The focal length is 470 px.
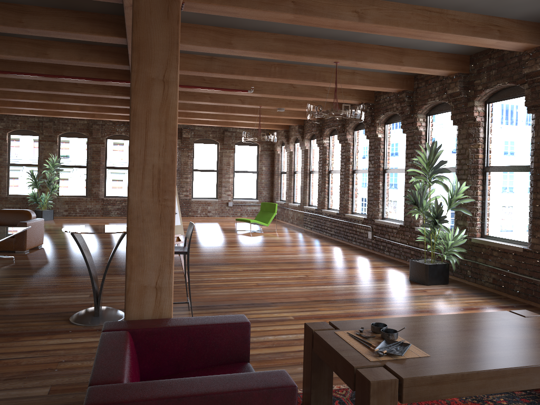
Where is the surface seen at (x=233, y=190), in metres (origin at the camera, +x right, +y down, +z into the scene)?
(-1.32, 0.34, 17.05)

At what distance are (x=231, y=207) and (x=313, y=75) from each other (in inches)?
381

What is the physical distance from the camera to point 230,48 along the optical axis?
5.99 m

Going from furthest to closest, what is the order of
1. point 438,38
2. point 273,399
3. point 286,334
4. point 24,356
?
point 438,38, point 286,334, point 24,356, point 273,399

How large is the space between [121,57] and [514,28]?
209 inches

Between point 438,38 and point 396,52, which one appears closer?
point 438,38

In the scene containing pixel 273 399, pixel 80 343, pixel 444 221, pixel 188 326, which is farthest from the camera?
pixel 444 221

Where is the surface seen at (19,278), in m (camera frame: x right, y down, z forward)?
(-3.46, 1.35, 6.45)

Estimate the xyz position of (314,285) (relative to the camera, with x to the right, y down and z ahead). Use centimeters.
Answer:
(62, 146, 653)

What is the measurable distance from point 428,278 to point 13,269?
614cm

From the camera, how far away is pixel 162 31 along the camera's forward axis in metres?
2.91

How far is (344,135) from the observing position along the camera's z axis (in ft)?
36.6

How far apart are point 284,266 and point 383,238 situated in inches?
97.0

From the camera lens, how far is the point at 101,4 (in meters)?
5.28

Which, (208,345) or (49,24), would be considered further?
(49,24)

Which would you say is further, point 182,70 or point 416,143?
point 416,143

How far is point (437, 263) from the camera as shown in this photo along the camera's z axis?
6826 millimetres

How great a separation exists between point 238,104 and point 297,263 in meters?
4.12

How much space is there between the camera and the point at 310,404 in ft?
9.44

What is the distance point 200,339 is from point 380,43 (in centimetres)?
506

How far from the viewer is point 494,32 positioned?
5.31 meters

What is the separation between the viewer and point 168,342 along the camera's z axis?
2712 mm

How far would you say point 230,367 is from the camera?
2.72m
